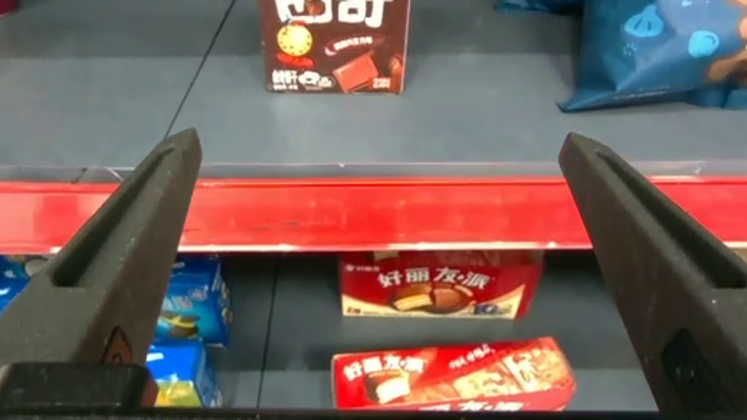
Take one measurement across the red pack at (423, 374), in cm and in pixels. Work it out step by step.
Physical size ≈ 24.4 cm
Opposite edges: (333, 374), (570, 374)
Apparent size = 570 - 333 = 237 px
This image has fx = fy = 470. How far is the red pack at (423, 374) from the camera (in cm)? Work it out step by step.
Distance from the camera = focal length * physical size / apparent size = 470 * 24.4 / 237 = 48.4 cm
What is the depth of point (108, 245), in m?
0.09
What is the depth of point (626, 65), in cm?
27.3
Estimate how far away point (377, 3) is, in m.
0.28
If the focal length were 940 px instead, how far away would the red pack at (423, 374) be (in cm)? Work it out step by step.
Distance from the camera = focal length * physical size / apparent size = 940 * 24.4 / 237 = 96.8 cm
